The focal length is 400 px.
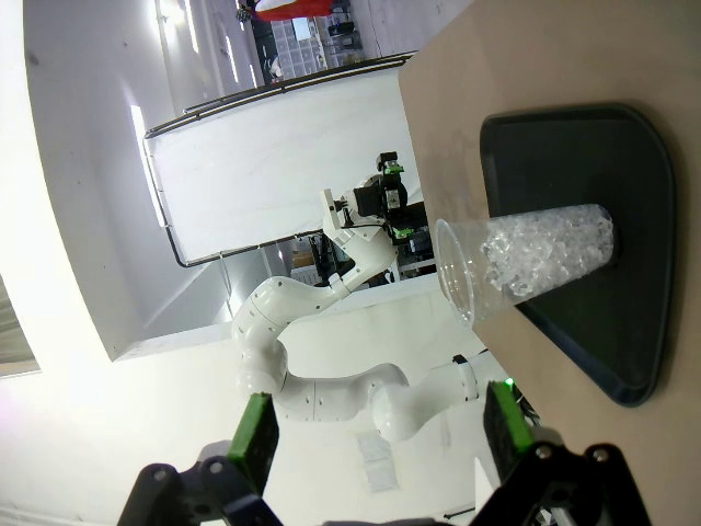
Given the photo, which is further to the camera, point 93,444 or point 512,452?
point 93,444

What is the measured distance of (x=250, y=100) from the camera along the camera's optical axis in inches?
88.22

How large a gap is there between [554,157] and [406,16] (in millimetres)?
3604

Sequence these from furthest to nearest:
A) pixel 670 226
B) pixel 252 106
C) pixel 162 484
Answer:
1. pixel 252 106
2. pixel 670 226
3. pixel 162 484

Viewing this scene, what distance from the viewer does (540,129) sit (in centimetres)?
36.0

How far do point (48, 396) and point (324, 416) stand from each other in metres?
2.518

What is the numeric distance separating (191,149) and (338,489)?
2447 mm

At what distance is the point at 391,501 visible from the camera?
240.8cm

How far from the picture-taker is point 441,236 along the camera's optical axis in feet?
1.060

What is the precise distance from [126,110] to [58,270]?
1.650 m

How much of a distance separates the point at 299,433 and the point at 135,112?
3.012 metres

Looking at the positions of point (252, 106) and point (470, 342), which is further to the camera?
point (252, 106)

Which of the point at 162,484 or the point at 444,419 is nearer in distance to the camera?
the point at 162,484

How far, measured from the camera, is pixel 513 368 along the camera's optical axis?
2.039 ft

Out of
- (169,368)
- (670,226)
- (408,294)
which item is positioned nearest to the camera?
(670,226)

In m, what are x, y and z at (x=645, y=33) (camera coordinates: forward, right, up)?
(0.171, 0.197, 0.163)

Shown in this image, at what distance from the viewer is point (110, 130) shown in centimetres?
253.7

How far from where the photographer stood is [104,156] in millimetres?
2449

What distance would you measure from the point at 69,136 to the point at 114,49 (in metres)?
1.203

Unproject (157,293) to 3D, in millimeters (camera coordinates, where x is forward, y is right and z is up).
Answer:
(2953, -1593, -141)

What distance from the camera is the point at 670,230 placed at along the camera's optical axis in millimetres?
205

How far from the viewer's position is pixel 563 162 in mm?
335

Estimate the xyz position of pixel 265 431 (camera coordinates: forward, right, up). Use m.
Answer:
(0.130, -0.030, -0.055)
